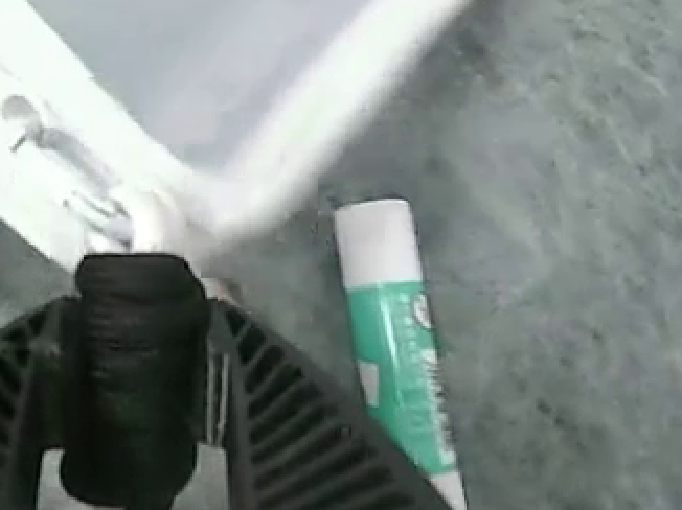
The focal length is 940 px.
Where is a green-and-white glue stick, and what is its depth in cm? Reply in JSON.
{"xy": [404, 354], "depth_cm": 23.2}
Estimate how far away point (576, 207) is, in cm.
26.8
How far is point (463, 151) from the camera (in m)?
0.27
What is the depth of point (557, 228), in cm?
26.6
